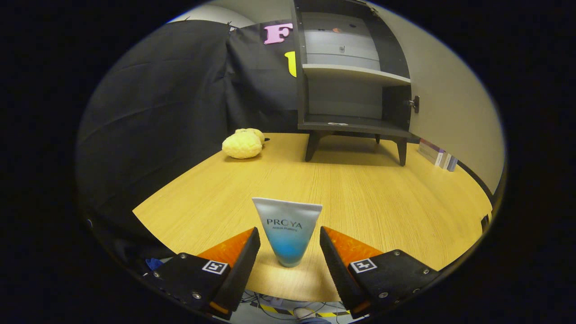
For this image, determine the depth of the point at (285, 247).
Approx. 11.9cm.
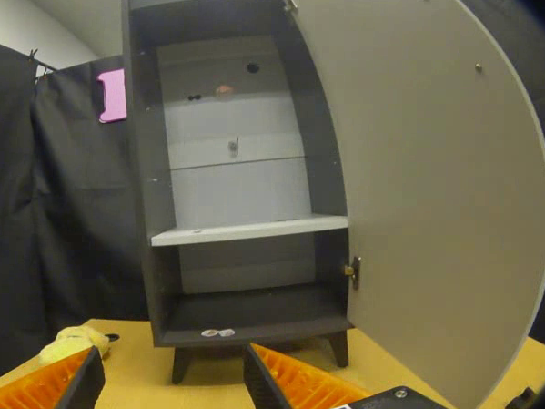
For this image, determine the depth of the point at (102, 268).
Approx. 87.0cm.
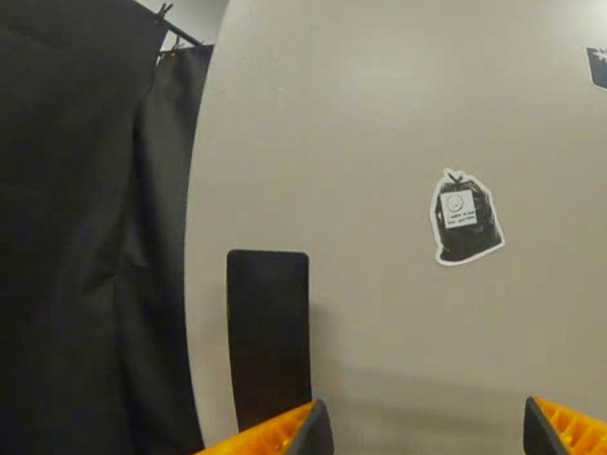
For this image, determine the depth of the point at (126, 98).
Approx. 107.8cm.
